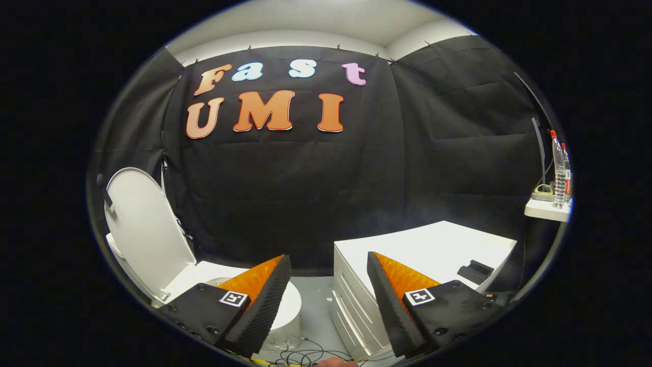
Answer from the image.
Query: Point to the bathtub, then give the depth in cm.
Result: The camera can't see the bathtub from here.
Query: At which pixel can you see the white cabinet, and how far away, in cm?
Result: [433, 244], 41.9 cm
